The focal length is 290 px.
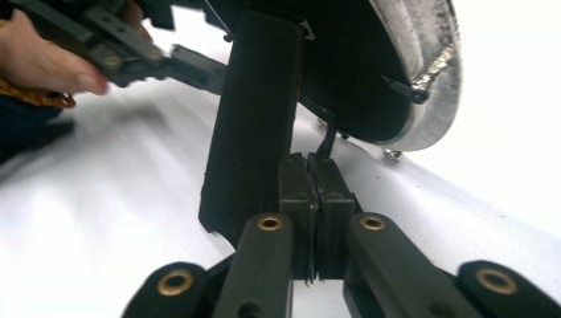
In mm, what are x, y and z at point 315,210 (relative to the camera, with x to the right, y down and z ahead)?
(10, 14, 77)

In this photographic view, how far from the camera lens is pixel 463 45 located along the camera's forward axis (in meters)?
0.25

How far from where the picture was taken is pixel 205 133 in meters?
0.24

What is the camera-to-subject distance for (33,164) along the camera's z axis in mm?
262

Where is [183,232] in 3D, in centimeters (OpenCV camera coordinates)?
(-6.2, 4.7, 18.4)

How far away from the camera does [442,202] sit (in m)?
0.16

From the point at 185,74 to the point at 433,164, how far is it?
0.17m

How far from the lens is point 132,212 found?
0.668 feet

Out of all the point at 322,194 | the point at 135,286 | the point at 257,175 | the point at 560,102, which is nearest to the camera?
the point at 322,194

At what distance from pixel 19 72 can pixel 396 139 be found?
0.871ft

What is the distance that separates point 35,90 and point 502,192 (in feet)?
1.11

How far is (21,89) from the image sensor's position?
0.23 meters

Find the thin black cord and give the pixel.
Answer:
(326, 142)

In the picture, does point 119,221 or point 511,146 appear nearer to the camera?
point 511,146

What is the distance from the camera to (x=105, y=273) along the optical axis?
0.577 feet

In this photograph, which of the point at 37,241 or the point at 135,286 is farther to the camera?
the point at 37,241

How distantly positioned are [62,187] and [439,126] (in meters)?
0.27

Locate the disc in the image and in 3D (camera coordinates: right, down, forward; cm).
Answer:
[417, 73], at (4.5, -2.8, 9.4)

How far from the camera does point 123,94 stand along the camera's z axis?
1.033ft
